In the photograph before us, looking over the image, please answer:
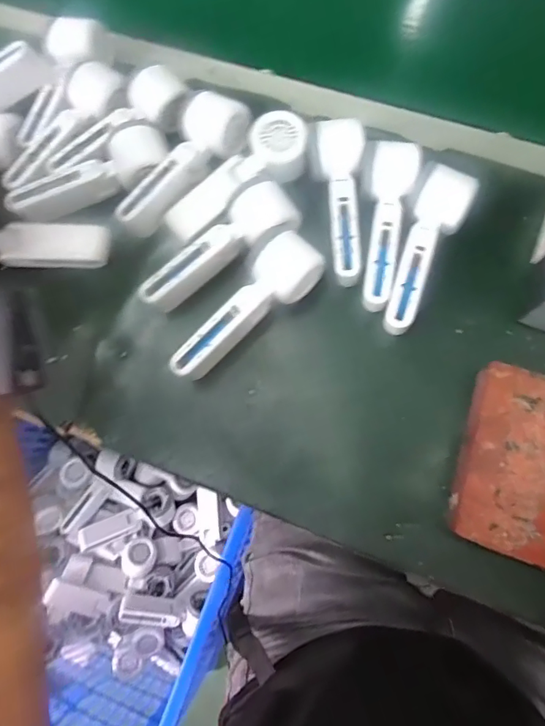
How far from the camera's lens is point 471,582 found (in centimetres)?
39.3

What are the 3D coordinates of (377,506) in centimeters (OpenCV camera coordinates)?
(9.2, 12.1, 41.6)

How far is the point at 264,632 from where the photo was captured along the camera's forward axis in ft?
1.721

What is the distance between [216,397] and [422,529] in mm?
213

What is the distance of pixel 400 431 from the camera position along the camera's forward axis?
1.414 feet

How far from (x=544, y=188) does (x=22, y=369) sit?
0.483 m

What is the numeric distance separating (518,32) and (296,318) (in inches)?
41.61

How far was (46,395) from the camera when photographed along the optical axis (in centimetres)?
46.8

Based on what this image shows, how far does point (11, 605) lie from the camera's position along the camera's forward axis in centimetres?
32.7

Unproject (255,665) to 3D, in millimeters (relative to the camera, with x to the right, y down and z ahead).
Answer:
(-14, 297, 508)

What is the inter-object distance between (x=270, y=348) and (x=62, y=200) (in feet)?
0.844

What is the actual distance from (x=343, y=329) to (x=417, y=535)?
0.622 feet

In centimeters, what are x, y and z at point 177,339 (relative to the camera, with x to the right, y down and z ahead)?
(-9.0, -2.6, 46.3)

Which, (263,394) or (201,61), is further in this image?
(201,61)

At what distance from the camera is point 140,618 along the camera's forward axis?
84.4 centimetres

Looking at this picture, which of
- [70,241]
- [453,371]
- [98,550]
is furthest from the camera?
[98,550]

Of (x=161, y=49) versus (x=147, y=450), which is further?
(x=161, y=49)

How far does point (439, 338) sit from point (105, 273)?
1.129ft

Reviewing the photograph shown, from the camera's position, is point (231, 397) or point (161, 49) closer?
point (231, 397)

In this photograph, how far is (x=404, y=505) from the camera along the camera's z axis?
0.414 meters

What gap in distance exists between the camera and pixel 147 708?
863 mm

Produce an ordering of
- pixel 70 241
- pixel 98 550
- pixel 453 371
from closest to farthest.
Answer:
1. pixel 453 371
2. pixel 70 241
3. pixel 98 550

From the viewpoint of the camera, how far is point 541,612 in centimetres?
38.2
